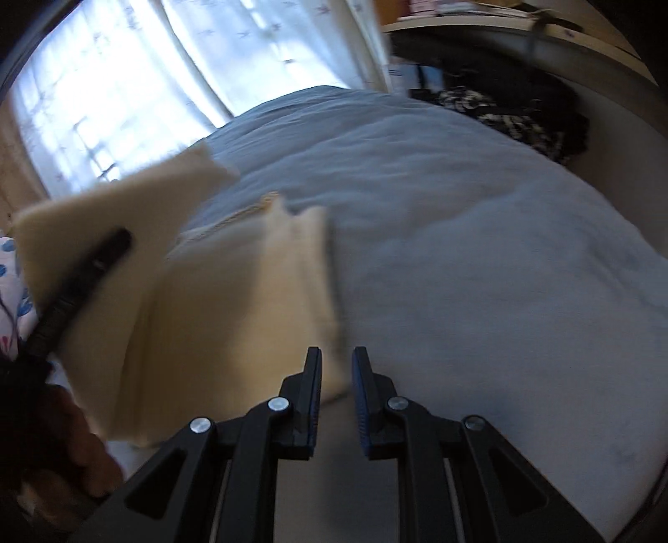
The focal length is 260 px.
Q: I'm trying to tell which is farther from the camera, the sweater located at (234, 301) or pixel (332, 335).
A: That's the sweater located at (234, 301).
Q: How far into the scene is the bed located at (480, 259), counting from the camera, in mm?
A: I'd say 216mm.
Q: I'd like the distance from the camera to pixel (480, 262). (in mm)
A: Maybe 214mm.
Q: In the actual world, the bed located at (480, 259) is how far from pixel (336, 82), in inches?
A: Around 47.1in, point to point.
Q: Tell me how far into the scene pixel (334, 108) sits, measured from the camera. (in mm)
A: The camera is 584mm from pixel (334, 108).
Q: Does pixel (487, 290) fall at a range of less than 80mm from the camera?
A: no
